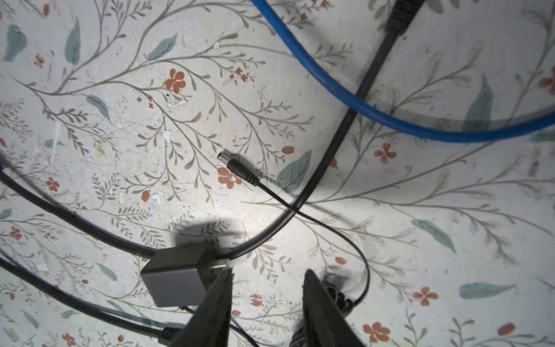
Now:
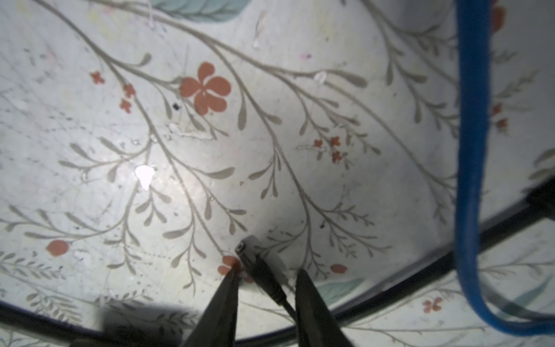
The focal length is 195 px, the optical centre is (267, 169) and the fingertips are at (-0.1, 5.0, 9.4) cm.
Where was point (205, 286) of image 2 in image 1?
[216, 196]
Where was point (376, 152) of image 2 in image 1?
[263, 63]
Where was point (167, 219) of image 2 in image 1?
[183, 156]
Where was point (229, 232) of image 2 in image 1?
[213, 151]
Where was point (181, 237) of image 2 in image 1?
[193, 165]
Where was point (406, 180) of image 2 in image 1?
[291, 68]
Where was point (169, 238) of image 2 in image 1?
[188, 168]
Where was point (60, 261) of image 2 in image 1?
[148, 204]
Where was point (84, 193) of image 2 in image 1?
[148, 157]
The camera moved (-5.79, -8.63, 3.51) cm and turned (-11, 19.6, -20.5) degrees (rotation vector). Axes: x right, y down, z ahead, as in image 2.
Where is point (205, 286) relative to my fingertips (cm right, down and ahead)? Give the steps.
In image 1: (216, 196)
Lens distortion: small
With the camera's turn undone = (216, 196) rotated by (11, -19.6, 20.5) degrees = (135, 124)
Parallax in y = 124 − 286 = -162 px
Pixels from centre = 124 − 169 = -45 px
Depth = (focal length × move down − pixels from centre × move ahead) ÷ parallax = (195 × (-8.63) − (-45) × 3.51) ÷ (-162) = (-1682.85 − (-157.95)) ÷ (-162) = -1524.9 ÷ (-162) = 9.4 cm
Right of the camera ≈ -3.0 cm
Down from the camera ≈ 5.3 cm
From the fingertips = (right, down, depth) − fingertips = (-3.0, 5.3, 9.4) − (-0.1, 5.0, 9.4) = (-2.9, 0.3, 0.0) cm
Between the fingers? maybe
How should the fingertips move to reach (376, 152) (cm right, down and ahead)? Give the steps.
In image 1: (263, 63)
Lens distortion: small
With the camera's turn undone = (263, 63) rotated by (11, -19.6, 20.5) degrees = (242, -3)
Parallax in y = -3 − 152 = -155 px
Pixels from centre = -3 − 169 = -172 px
Depth = (focal length × move down − pixels from centre × move ahead) ÷ parallax = (195 × (-8.63) − (-172) × 3.51) ÷ (-155) = (-1682.85 − (-603.72)) ÷ (-155) = -1079.13 ÷ (-155) = 7.0 cm
Right of the camera = (x − centre x) × depth ÷ focal length = (376 − 267) × 7.0 ÷ 195 = 3.9 cm
Down from the camera = (y − centre y) × depth ÷ focal length = (152 − 169) × 7.0 ÷ 195 = -0.6 cm
From the fingertips = (right, down, depth) − fingertips = (3.9, -0.6, 7.0) − (-0.1, 5.0, 9.4) = (4.0, -5.6, -2.4) cm
Between the fingers? no
